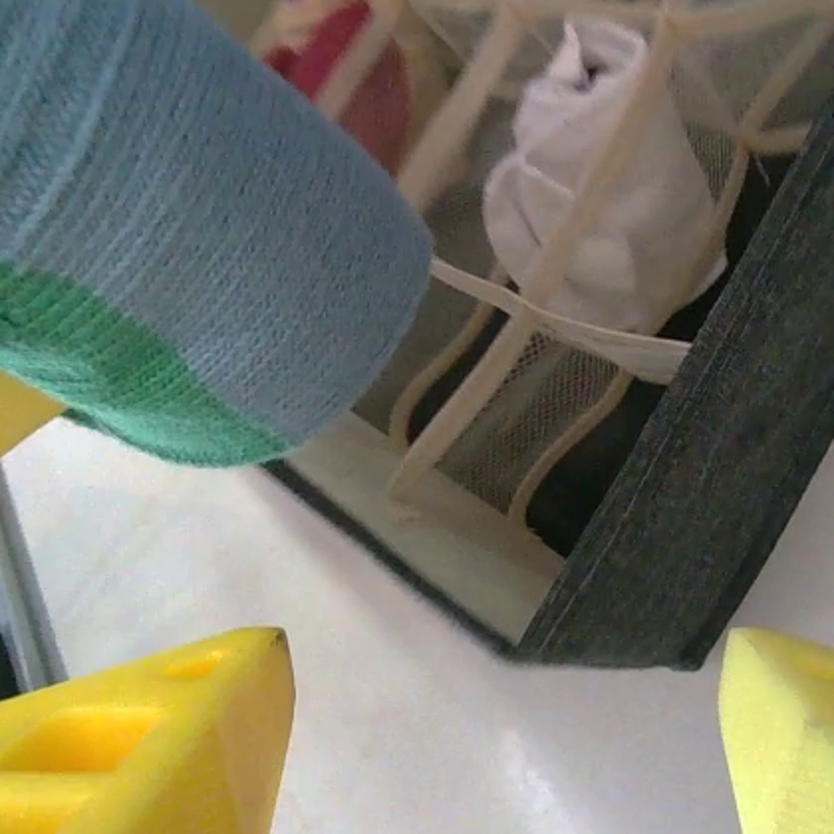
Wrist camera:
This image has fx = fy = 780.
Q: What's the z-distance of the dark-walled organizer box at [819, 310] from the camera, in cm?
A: 18.1 cm
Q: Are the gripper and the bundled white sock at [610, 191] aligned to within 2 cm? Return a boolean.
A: false
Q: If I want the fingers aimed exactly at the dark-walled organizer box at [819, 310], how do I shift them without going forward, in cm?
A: 7.3 cm right and 0.7 cm up
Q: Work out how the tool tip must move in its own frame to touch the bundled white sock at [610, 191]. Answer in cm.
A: 2.9 cm right, 2.4 cm up and 14.8 cm forward
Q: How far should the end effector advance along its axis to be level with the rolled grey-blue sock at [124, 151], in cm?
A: 1.7 cm
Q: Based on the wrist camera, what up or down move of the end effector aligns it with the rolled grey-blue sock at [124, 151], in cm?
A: 5.8 cm up
